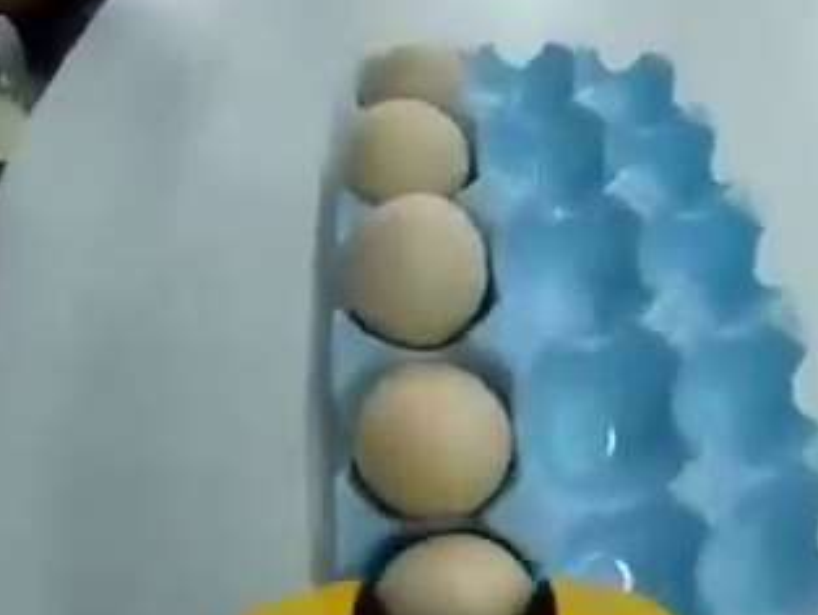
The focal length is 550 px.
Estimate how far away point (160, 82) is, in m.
0.256
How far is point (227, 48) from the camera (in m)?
0.267
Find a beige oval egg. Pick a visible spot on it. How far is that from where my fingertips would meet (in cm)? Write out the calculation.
Where the fingertips would meet: at (499, 550), depth: about 12.8 cm
Beige oval egg: at (433, 433), depth: about 12.2 cm
Forward = object depth - fingertip depth = 12.2 - 12.8 = -0.6 cm
Right of the fingertips: about -1.6 cm
Down from the fingertips: about -3.1 cm
Total distance = sqrt(forward^2 + right^2 + down^2) = sqrt((-0.6)^2 + (-1.6)^2 + (-3.1)^2) = 3.5 cm
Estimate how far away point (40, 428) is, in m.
0.165
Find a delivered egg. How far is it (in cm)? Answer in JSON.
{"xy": [457, 590], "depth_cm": 9.7}
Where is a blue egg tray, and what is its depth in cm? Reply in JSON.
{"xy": [670, 478], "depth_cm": 13.2}
